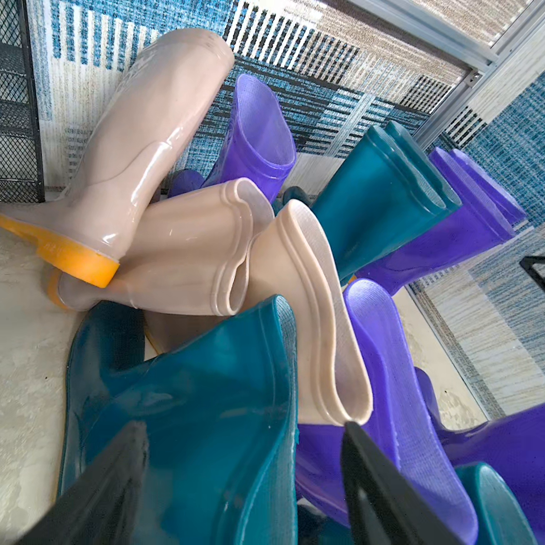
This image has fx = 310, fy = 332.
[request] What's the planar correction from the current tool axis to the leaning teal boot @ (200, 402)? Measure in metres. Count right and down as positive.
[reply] [-0.034, 0.108]
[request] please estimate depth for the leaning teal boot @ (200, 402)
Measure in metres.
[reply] 0.237
